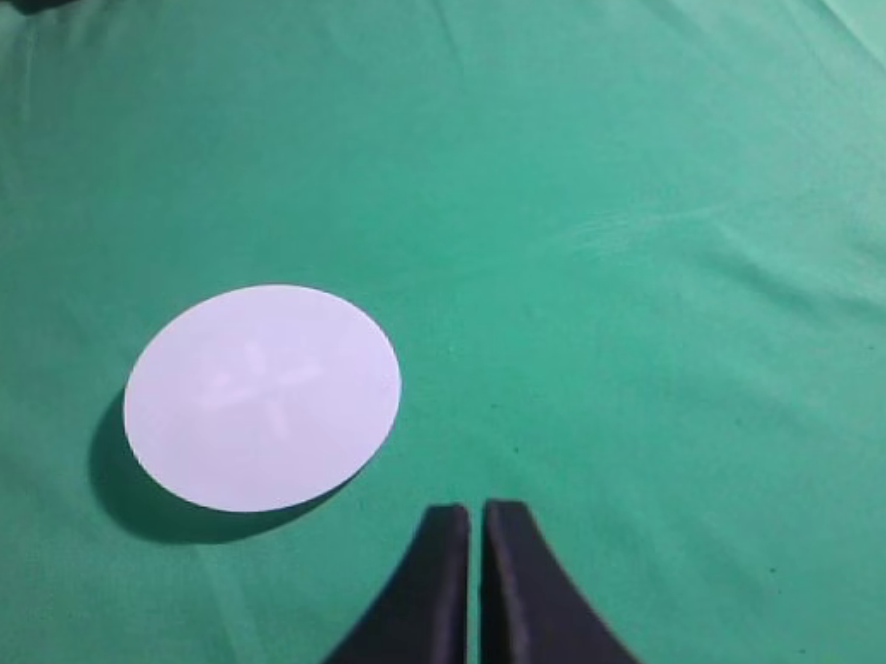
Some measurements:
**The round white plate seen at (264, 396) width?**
11.9 centimetres

